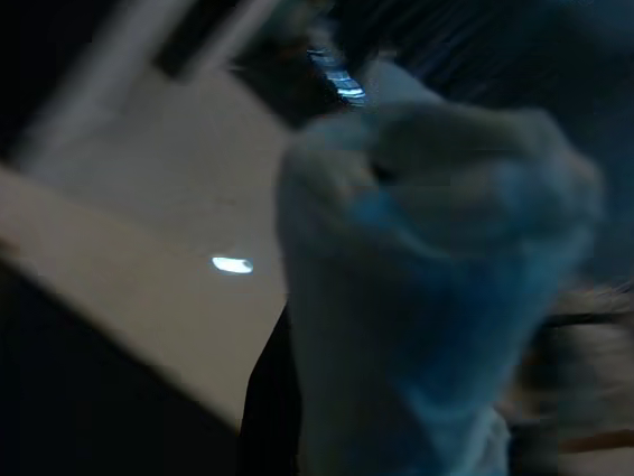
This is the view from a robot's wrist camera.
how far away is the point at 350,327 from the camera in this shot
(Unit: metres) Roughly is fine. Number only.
0.09
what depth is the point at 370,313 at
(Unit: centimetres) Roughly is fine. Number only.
8
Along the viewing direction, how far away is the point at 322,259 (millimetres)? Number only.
88
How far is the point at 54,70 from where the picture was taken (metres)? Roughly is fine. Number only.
0.82
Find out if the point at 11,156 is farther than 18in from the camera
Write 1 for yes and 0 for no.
1
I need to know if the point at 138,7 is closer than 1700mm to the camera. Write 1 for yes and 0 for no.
1
